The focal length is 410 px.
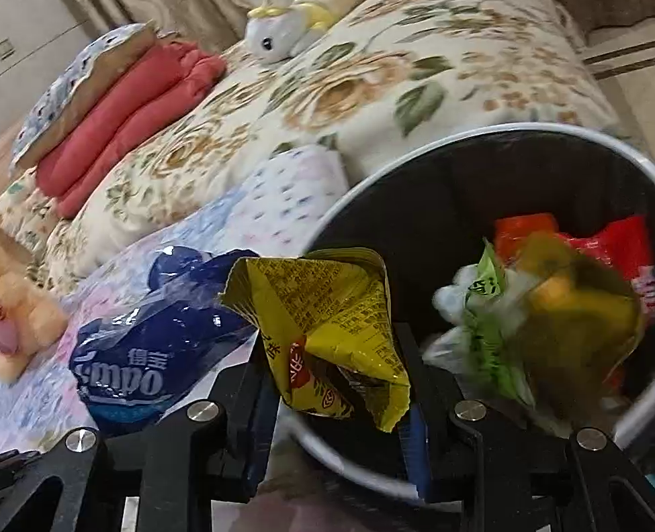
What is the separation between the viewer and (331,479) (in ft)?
0.58

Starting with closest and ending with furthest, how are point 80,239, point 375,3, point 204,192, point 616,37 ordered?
point 204,192, point 375,3, point 80,239, point 616,37

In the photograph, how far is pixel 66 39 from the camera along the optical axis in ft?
4.94

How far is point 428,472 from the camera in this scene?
6.8 centimetres

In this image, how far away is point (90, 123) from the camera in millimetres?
898

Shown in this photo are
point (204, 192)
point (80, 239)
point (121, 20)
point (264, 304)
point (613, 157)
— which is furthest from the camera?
point (121, 20)

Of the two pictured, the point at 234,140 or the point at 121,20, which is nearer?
the point at 234,140

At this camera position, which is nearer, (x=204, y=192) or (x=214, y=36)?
(x=204, y=192)

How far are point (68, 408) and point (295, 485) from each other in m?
0.31

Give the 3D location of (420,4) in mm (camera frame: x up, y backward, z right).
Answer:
(420, -560, 152)

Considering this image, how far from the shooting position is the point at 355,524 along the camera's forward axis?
16.1cm

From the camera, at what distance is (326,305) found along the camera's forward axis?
106 millimetres

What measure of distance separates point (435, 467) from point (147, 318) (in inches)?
4.93

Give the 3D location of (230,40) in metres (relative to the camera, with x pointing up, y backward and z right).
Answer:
(0.941, -1.523, -0.413)

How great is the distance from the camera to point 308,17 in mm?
743

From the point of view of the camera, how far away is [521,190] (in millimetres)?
233

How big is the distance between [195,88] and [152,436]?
1013mm

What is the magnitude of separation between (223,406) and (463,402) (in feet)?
0.17

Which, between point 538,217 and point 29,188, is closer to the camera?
point 538,217

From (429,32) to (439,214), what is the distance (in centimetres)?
34.2

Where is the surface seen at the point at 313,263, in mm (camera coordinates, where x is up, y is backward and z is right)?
(0, -107, -4)

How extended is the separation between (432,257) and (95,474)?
24.4 centimetres

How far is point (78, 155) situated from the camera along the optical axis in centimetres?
92.5
